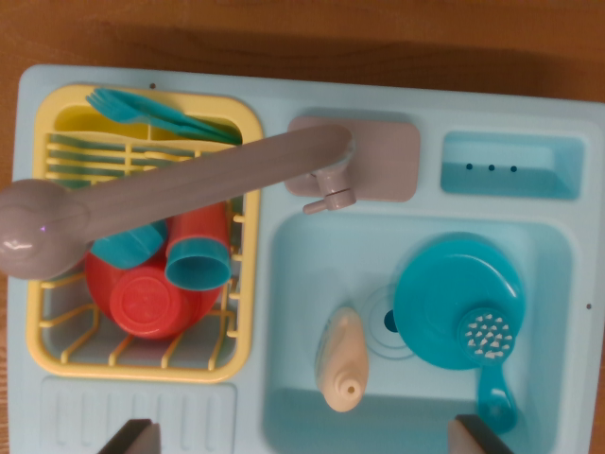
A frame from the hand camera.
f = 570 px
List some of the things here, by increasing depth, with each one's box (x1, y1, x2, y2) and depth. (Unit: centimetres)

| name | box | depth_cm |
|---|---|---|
| teal plastic fork | [86, 88, 241, 145] | 34.2 |
| red and teal cup | [165, 202, 232, 291] | 35.7 |
| beige plastic bottle | [316, 307, 369, 412] | 36.7 |
| red bowl | [85, 253, 222, 339] | 38.2 |
| yellow dish rack | [26, 85, 263, 383] | 39.8 |
| light blue toy sink | [9, 66, 605, 454] | 42.3 |
| teal plastic plate | [393, 236, 525, 370] | 43.8 |

